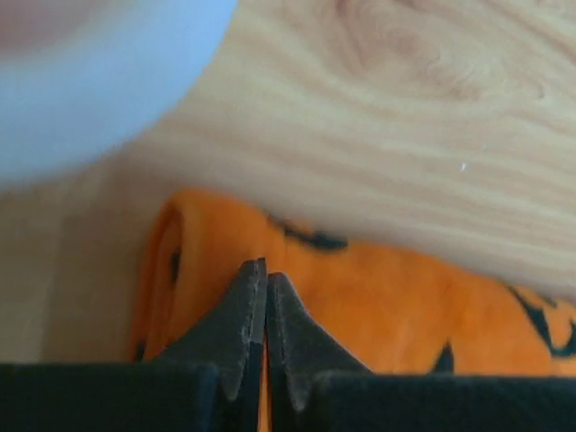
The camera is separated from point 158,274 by 16.9 cm.
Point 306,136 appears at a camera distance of 21.4 cm.
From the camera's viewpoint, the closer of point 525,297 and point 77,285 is point 77,285.
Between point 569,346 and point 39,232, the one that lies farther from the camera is point 569,346.
